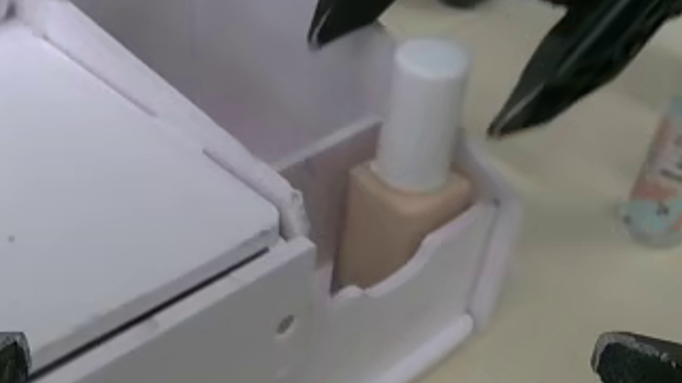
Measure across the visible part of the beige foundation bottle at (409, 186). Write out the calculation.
Actual span ≈ 7.4 cm
Endpoints: (399, 266), (430, 40)
Span in the image = √((430 − 399)² + (266 − 40)²) = 228 px
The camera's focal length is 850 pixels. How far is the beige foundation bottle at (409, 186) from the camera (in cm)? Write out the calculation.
Depth = focal length × actual span ÷ span in the image = 850 × 7.4 ÷ 228 = 27.6 cm
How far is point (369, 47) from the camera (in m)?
0.307
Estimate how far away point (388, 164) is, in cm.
27.5
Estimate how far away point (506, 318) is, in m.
0.346
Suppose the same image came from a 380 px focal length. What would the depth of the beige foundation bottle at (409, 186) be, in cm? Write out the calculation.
Depth = focal length × actual span ÷ span in the image = 380 × 7.4 ÷ 228 = 12.3 cm
